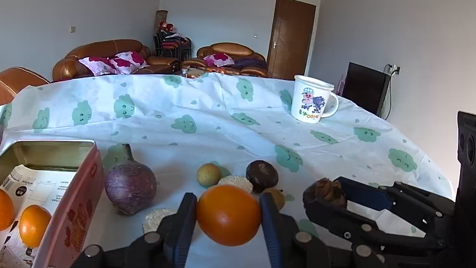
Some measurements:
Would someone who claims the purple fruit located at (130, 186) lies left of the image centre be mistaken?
No

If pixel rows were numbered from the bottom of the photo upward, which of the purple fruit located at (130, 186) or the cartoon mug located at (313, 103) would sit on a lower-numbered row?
The purple fruit

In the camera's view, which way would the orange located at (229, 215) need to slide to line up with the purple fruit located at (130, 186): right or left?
Left

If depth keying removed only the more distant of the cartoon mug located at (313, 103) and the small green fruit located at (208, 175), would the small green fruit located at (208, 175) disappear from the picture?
No

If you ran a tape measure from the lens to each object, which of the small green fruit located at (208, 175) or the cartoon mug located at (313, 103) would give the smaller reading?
The small green fruit

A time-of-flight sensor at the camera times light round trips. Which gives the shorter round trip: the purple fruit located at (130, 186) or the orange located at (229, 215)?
The orange

